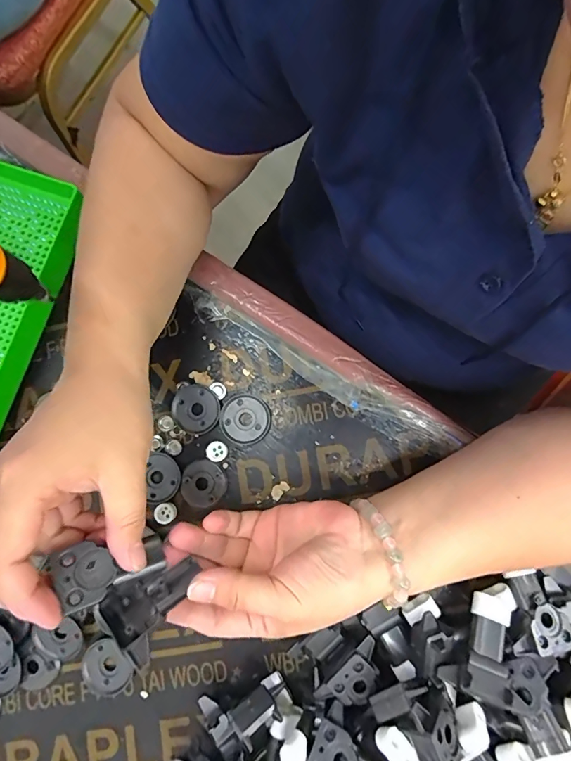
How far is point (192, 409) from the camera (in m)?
0.351
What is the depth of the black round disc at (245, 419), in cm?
35.4
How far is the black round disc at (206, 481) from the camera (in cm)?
34.9
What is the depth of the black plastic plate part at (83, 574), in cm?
21.8
